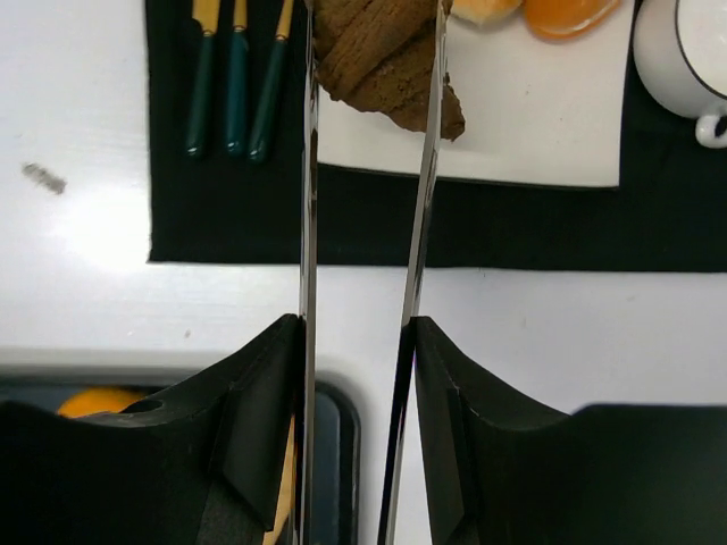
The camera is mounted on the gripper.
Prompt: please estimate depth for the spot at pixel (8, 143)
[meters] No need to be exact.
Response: It's 0.30 meters away.

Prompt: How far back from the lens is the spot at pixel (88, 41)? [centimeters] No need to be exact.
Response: 30 centimeters, roughly.

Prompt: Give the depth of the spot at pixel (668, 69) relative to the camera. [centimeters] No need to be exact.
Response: Looks like 29 centimeters.

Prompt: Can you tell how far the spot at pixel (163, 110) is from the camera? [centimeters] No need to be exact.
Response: 30 centimeters or so.

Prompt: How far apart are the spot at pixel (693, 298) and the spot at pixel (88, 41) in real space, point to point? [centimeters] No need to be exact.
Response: My estimate is 48 centimeters.

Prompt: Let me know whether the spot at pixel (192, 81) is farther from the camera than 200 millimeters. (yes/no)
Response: yes

